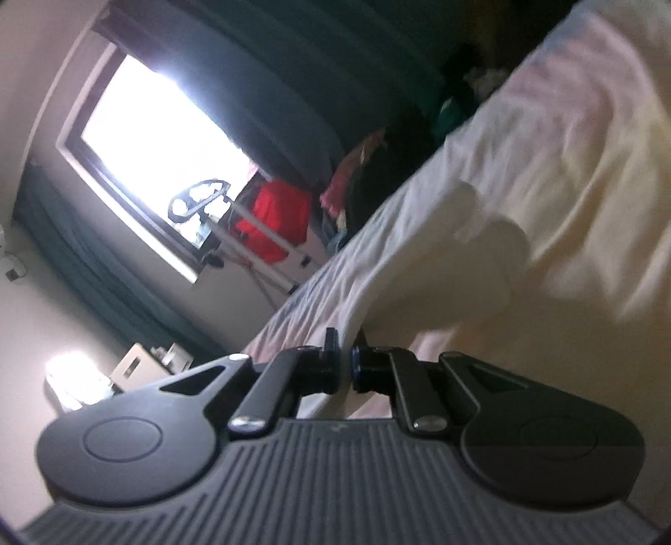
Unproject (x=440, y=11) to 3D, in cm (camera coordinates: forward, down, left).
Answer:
(109.8, -121.6, -48.5)

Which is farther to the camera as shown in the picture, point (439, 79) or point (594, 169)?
point (439, 79)

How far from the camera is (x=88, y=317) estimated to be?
63.01 inches

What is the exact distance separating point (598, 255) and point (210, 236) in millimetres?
1788

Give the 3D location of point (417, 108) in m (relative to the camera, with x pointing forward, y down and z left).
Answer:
(1.024, -0.559, -0.280)

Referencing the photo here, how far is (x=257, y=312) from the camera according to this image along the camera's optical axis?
68.97 inches

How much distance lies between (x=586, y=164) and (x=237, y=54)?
59.48 inches

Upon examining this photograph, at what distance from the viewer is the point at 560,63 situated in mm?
282

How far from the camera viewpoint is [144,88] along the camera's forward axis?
1.33 m

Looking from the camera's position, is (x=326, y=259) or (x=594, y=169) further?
(x=326, y=259)

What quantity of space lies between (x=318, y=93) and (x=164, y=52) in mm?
884

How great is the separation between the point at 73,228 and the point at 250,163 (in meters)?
1.29

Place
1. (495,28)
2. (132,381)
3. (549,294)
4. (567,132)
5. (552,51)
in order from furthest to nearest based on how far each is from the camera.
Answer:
(132,381)
(495,28)
(552,51)
(567,132)
(549,294)

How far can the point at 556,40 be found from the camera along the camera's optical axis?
0.33 m

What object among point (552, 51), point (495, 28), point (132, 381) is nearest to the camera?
point (552, 51)

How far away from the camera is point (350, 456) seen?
0.167 feet

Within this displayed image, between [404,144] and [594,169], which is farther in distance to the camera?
[404,144]

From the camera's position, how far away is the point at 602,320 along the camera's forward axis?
4.92 inches

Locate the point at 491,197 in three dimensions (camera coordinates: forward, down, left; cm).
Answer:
(28.5, -6.5, -15.1)

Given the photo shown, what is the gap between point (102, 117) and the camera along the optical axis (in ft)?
4.56

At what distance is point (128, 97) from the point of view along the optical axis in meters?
1.35

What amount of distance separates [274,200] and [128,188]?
3.750 ft

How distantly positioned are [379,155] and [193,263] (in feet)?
4.42
